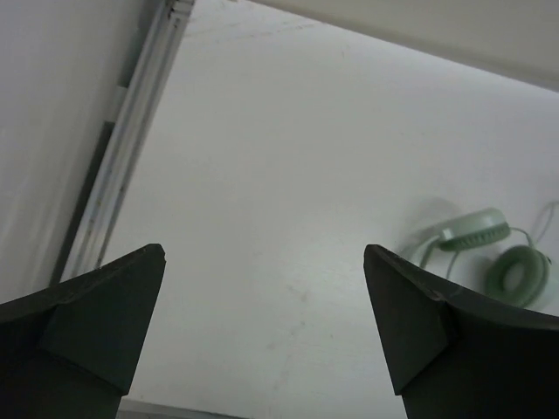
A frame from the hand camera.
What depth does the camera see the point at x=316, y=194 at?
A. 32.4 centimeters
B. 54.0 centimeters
B
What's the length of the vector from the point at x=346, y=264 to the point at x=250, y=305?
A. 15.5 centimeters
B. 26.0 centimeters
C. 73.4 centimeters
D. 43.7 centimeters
A
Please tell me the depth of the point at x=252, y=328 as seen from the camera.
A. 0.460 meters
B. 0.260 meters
A
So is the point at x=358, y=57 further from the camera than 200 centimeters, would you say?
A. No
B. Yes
A
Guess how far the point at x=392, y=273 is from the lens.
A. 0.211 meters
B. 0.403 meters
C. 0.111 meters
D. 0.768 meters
C
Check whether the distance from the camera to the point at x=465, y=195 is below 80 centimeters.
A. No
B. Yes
B
